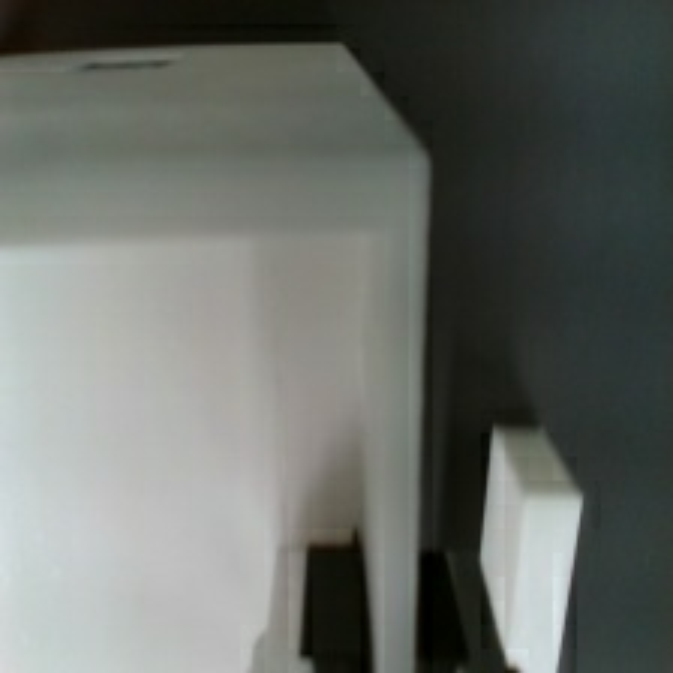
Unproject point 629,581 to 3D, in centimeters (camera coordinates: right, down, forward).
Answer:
(12.8, 6.3, 21.1)

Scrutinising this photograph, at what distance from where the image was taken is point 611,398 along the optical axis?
193 millimetres

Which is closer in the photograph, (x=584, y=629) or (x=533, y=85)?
(x=533, y=85)

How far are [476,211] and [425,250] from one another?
0.092ft

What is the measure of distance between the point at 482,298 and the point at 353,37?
0.239 ft

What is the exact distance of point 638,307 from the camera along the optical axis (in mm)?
186

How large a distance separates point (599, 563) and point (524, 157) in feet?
0.362

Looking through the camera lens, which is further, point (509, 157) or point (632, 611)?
point (632, 611)

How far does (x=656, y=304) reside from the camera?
186mm

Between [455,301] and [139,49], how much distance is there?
0.118 metres

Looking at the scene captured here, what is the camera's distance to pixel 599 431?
7.69 inches

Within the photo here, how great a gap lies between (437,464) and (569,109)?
0.289 ft

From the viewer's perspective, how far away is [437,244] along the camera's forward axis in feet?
0.571

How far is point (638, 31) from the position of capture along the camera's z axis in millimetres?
165

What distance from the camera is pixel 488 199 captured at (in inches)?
6.80

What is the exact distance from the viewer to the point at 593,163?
173 millimetres

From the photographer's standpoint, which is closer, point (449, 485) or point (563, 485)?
point (563, 485)

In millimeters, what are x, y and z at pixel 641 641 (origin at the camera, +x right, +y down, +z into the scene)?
(139, 81, 219)

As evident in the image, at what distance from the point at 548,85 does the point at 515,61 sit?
0.043 ft

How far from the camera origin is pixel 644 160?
17.4cm

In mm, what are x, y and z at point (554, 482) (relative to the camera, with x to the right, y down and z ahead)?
(76, 30, 171)
